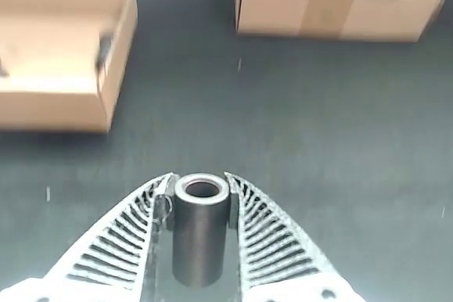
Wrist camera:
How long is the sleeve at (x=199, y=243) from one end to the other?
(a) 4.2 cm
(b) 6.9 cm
a
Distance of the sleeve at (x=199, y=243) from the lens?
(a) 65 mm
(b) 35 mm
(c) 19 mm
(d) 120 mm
d
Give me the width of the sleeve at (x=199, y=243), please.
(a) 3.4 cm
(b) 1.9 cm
b
